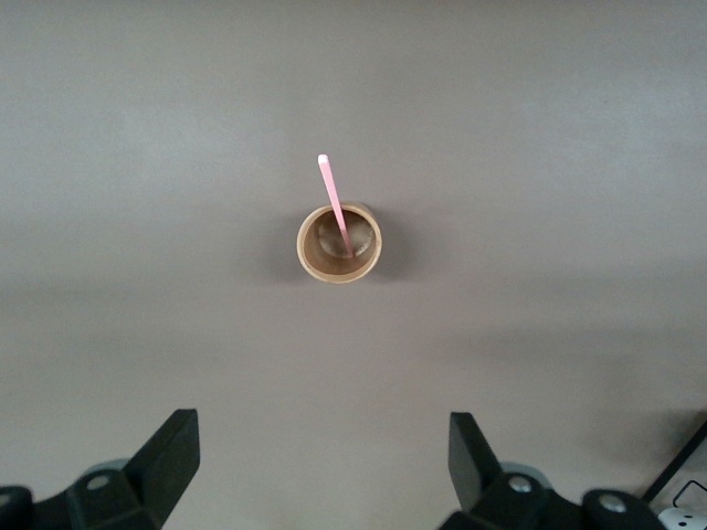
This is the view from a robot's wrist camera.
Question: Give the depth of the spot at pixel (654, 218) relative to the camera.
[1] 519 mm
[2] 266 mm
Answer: [1]

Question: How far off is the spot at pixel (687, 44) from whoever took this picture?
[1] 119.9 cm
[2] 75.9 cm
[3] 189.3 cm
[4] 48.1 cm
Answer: [4]

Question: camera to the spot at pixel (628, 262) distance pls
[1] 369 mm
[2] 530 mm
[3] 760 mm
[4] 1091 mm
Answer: [2]

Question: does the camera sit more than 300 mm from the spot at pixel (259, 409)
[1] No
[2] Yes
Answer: [2]

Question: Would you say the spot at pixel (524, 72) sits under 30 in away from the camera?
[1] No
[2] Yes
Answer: [2]

